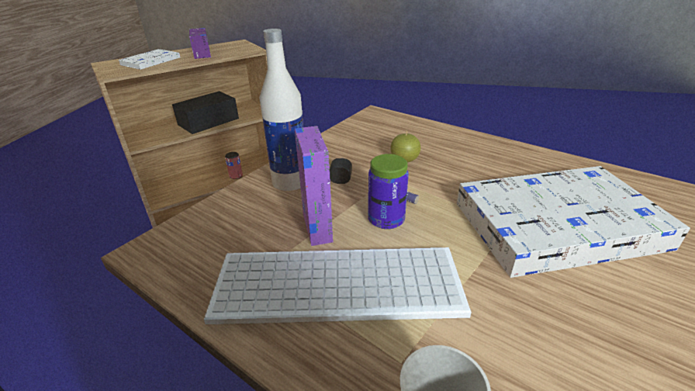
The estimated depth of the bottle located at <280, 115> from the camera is 28.2 in.
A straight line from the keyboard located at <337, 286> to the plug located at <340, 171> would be 11.7 in long.
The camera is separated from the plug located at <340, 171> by 31.8 in.
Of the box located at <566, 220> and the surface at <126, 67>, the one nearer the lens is the box located at <566, 220>.
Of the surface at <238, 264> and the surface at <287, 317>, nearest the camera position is the surface at <287, 317>.
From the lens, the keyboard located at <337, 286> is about 22.5 in away.
